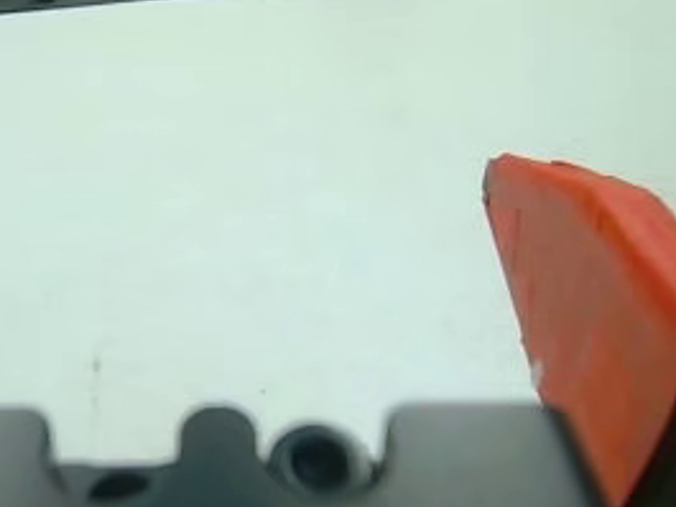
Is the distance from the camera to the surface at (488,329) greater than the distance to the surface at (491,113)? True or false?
False.
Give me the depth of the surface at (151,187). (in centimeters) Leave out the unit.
37.0
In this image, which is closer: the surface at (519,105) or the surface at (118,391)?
surface at (118,391)
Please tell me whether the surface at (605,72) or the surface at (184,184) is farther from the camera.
surface at (605,72)
